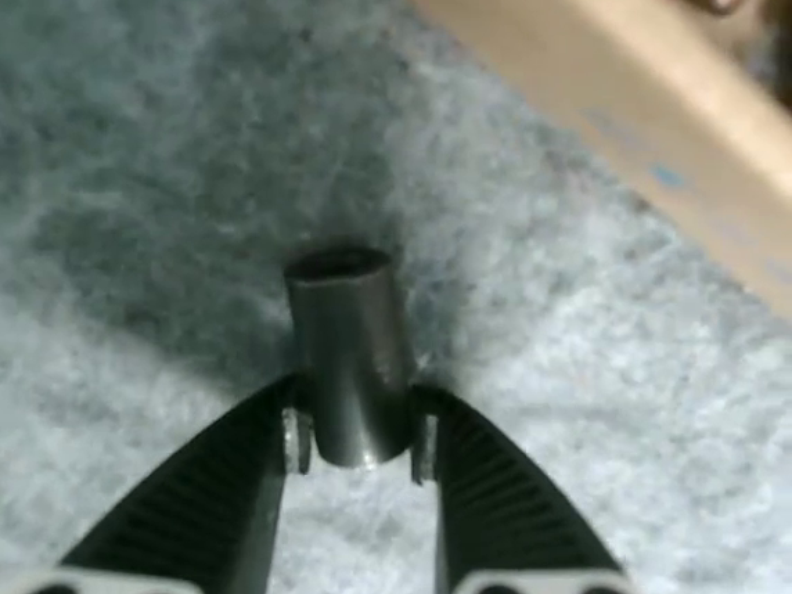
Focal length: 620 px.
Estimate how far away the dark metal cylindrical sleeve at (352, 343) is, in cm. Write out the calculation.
Real span: about 3.7 cm
Edge pixels: (336, 251), (374, 465)
Apparent span = sqrt((374 - 336)^2 + (465 - 251)^2) = 217 px
Distance from the camera = focal length * real span / apparent span = 620 * 3.7 / 217 = 10.6 cm
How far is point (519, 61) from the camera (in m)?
0.078
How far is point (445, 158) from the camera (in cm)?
10.2
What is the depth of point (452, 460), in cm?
9.9
